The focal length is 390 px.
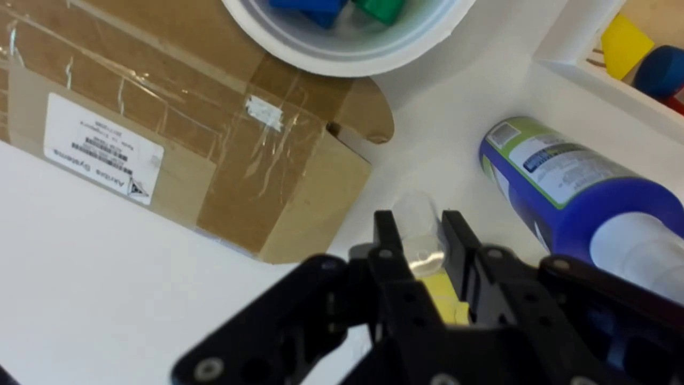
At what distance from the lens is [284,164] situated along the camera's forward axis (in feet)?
0.802

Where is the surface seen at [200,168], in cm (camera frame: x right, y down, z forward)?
(-9.2, -1.6, 25.0)

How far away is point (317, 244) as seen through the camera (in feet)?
0.921

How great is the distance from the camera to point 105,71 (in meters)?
0.226

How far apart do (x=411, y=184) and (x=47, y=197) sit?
0.312 m

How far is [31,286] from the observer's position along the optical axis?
0.380m

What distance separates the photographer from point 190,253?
35.0 cm

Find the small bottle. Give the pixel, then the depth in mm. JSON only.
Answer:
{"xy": [567, 166], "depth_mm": 187}

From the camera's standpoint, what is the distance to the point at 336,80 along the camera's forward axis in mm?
235

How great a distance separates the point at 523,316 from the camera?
0.091 metres

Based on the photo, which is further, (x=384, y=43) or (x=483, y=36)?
(x=483, y=36)

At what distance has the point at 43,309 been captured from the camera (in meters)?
0.388

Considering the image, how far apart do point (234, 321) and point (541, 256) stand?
29.6cm

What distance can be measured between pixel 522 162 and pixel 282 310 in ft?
0.566

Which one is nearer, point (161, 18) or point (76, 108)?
point (161, 18)

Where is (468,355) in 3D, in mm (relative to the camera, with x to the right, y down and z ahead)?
(26, 35, 84)

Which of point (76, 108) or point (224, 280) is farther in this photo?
point (224, 280)

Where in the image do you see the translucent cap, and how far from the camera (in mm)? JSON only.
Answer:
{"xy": [419, 235], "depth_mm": 159}

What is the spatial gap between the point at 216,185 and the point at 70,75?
102mm
